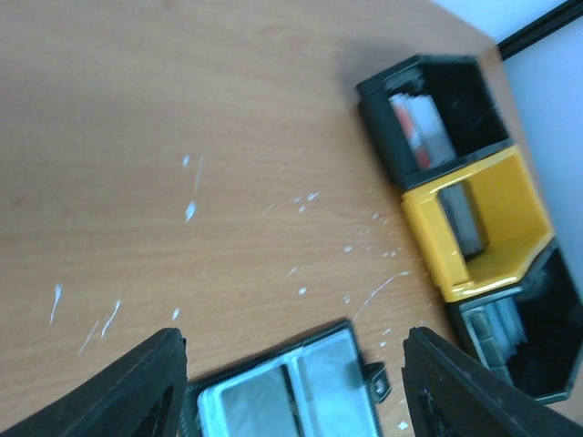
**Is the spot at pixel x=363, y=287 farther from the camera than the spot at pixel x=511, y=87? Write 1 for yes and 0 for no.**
0

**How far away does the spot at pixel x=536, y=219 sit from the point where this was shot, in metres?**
From the look of it, the spot at pixel x=536, y=219 is 0.428 m from the camera.

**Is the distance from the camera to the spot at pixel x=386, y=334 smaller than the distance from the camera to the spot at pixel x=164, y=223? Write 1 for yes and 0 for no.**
0

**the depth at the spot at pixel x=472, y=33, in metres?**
The spot at pixel x=472, y=33 appears at a camera distance of 0.665 m.

